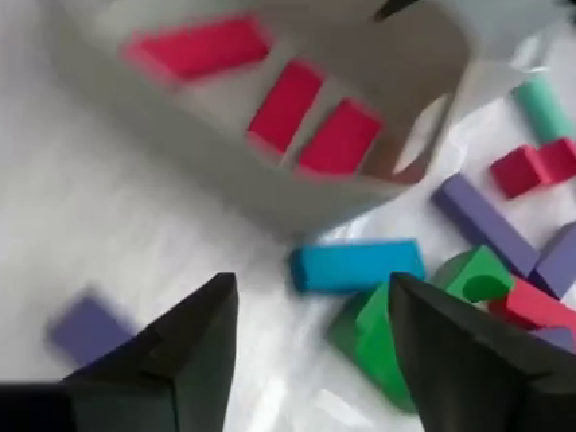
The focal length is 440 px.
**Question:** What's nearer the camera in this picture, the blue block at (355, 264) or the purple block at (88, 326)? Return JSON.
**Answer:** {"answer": "purple block"}

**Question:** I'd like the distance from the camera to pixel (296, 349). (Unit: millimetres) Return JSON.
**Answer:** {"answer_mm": 225}

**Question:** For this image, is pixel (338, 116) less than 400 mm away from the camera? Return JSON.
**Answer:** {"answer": true}

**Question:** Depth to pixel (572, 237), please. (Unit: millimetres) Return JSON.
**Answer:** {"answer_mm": 315}

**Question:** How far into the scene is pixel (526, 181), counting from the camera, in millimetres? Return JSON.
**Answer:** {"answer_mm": 310}

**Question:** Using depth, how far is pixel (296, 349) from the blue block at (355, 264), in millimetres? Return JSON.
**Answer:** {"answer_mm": 54}

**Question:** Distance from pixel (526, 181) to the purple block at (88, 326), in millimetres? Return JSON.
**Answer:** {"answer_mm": 290}

